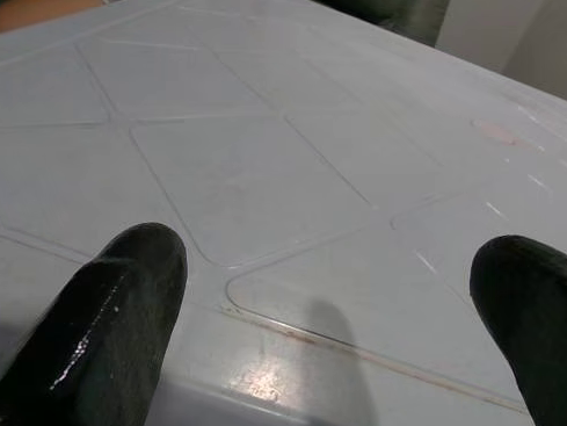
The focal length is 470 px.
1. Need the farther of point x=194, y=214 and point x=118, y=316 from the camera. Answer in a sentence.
Comparing point x=118, y=316 and point x=194, y=214, the more distant object is point x=194, y=214.
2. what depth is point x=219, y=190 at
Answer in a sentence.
From the viewpoint of this photo, point x=219, y=190 is 8.9 inches away.
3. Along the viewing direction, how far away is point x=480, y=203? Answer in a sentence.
The z-distance from the camera to point x=480, y=203 is 12.5 inches.
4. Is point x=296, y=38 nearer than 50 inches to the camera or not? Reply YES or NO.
YES
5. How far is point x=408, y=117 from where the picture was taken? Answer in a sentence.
In camera coordinates, point x=408, y=117 has a depth of 16.8 inches.
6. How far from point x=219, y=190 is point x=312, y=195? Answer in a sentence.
In the real scene, point x=312, y=195 and point x=219, y=190 are separated by 2.0 inches, point to point.
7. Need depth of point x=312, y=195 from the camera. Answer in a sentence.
From the viewpoint of this photo, point x=312, y=195 is 9.9 inches away.
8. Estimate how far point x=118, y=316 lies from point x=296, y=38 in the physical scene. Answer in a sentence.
Point x=296, y=38 and point x=118, y=316 sit about 20.0 inches from each other.
